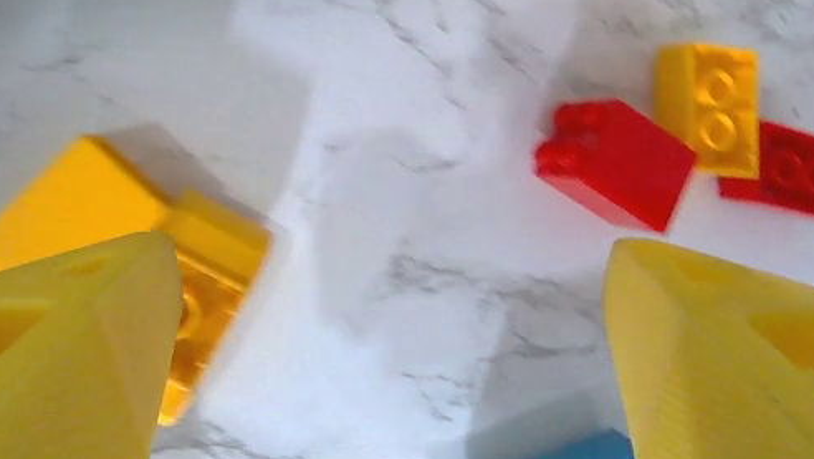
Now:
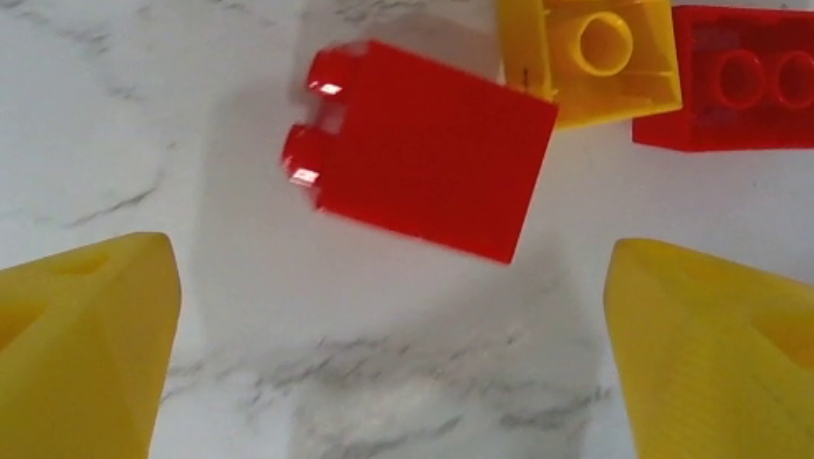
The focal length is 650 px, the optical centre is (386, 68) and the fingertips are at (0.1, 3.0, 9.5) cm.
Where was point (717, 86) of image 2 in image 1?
[776, 170]
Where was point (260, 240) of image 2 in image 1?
[509, 204]
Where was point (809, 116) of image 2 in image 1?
out of view
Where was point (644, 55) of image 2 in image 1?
[739, 142]
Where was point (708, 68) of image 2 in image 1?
[773, 159]
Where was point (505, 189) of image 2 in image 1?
[668, 194]
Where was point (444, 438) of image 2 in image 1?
[584, 357]
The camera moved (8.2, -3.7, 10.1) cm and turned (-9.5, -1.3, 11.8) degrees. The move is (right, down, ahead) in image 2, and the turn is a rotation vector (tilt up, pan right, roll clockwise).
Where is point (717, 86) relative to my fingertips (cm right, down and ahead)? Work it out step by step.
Match in image 1: (776, 170)
Lens distortion: small
Without the rotation = (776, 170) rotated by (9.5, 1.3, -11.8) degrees = (797, -21)
Shift in y = -21 - 86 = -107 px
Pixels from centre = -21 - 68 = -89 px
Depth = (focal length * move down - pixels from centre * move ahead) / shift = (650 * (-3.7) - (-89) * 10.1) / (-107) = (-2405 - (-898.9)) / (-107) = -1506.1 / (-107) = 14.1 cm
Right of the camera = (x - centre x) * depth / focal length = (717 - 386) * 14.1 / 650 = 7.2 cm
Down from the camera = (y - centre y) * depth / focal length = (86 - 68) * 14.1 / 650 = 0.4 cm
Offset = (right, down, depth) - fingertips = (7.2, 0.4, 14.1) - (0.1, 3.0, 9.5) = (7.1, -2.6, 4.6) cm
Between the fingers? no
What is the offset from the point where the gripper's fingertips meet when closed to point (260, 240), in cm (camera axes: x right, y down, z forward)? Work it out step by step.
Match in image 1: (509, 204)
Lens distortion: small
Without the rotation = (509, 204) rotated by (9.5, 1.3, -11.8) degrees = (536, 66)
Shift in x = 536 - 260 = 276 px
Pixels from centre = 536 - 386 = 150 px
Depth = (focal length * move right - pixels from centre * move ahead) / shift = (650 * 8.2 - 150 * 10.1) / 276 = (5330 - 1515) / 276 = 3815 / 276 = 13.8 cm
Right of the camera = (x - centre x) * depth / focal length = (260 - 386) * 13.8 / 650 = -2.7 cm
Down from the camera = (y - centre y) * depth / focal length = (240 - 68) * 13.8 / 650 = 3.7 cm
Offset = (right, down, depth) - fingertips = (-2.7, 3.7, 13.8) - (0.1, 3.0, 9.5) = (-2.8, 0.7, 4.3) cm
Between the fingers? no
